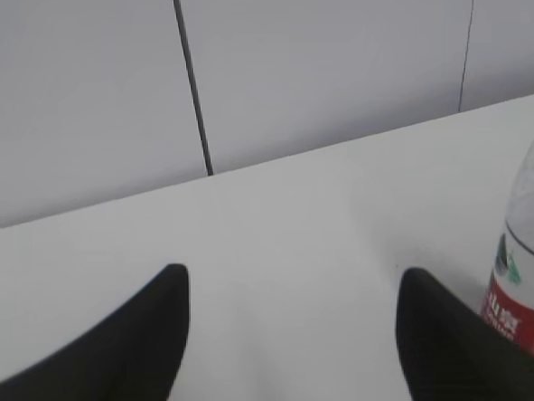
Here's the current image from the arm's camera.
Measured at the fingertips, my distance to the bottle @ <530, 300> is 0.177 m.
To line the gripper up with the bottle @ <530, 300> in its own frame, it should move 0.125 m right and 0.076 m down.
